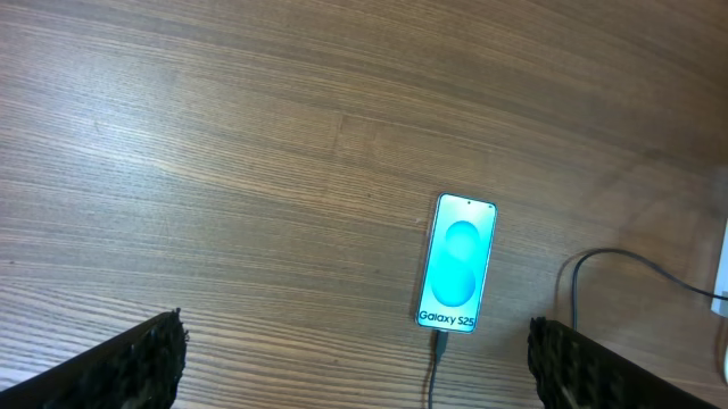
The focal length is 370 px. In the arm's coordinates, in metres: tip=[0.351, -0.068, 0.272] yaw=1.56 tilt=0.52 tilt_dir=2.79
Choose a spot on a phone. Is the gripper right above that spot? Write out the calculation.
Phone: at (463, 223)
Going straight down, the gripper lands at: (308, 247)
Offset right in the picture ≈ 0.166 m
Offset up in the picture ≈ 0.028 m
Picture right, in the arm's axes = (cos(yaw), sin(yaw)) = (cos(1.56), sin(1.56)) = (0.011, 1.000)
Picture up, in the arm's axes = (-sin(yaw), cos(yaw)) = (-1.000, 0.011)
Move = offset right × picture right + offset up × picture up = 0.166 × (0.011, 1.000) + 0.028 × (-1.000, 0.011) = (-0.026, 0.166) m
Goal = tip + move = (0.351, -0.068) + (-0.026, 0.166) = (0.325, 0.098) m
Length of the move = √((-0.026)² + 0.166²) = 0.168 m
Lined up (within 0.02 m)? 0.168 ≥ 0.02, so no
